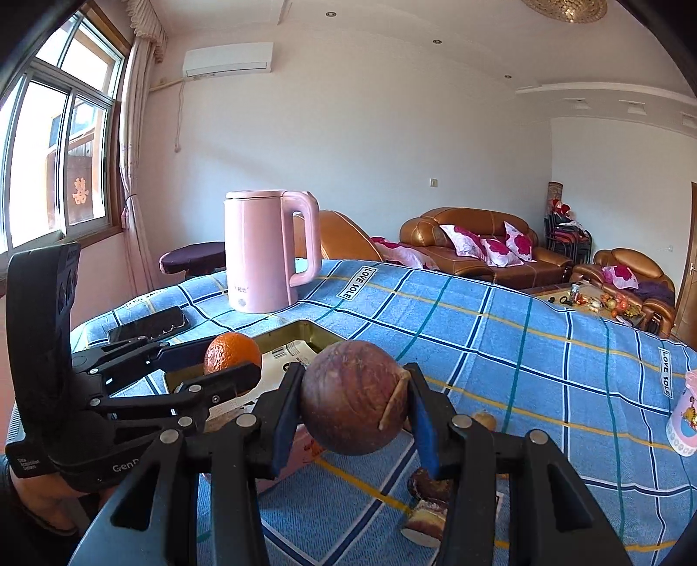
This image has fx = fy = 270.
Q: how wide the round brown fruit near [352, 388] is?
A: About 0.039 m, judging by the image.
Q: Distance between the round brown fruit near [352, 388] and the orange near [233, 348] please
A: Roughly 0.109 m.
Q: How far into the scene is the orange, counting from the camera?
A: 0.163 m from the camera.
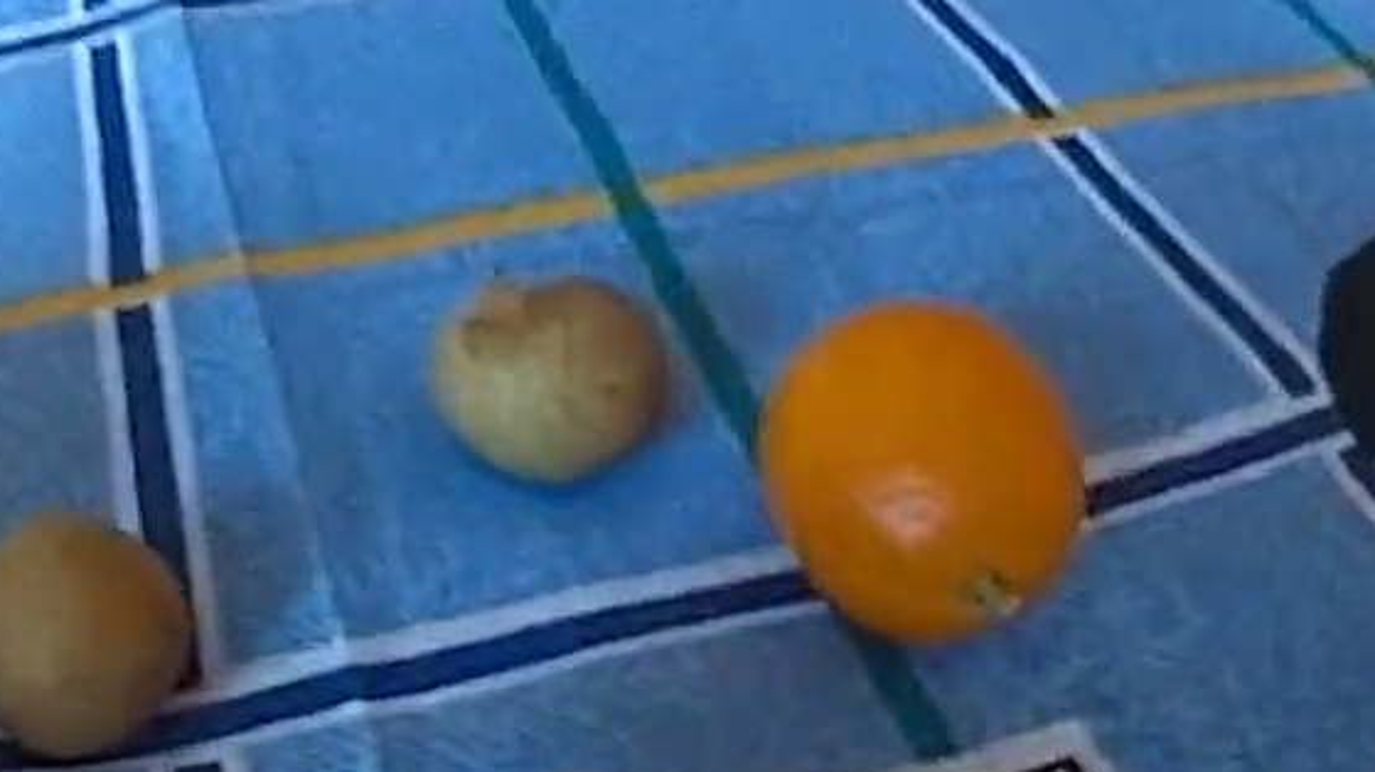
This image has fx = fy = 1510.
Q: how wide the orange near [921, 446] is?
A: About 0.037 m, judging by the image.
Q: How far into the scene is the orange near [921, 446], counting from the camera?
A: 0.154 m from the camera.
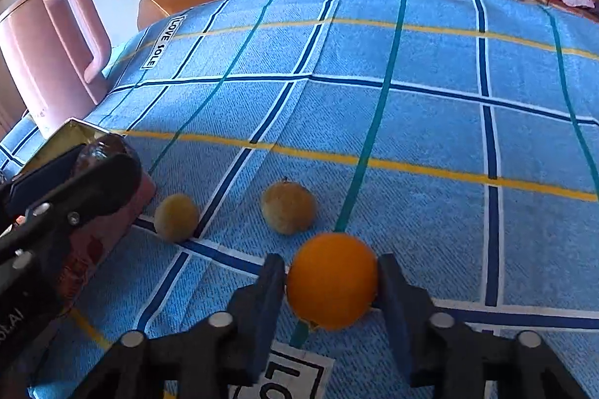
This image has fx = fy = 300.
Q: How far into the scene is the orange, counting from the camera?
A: 0.102 m from the camera.
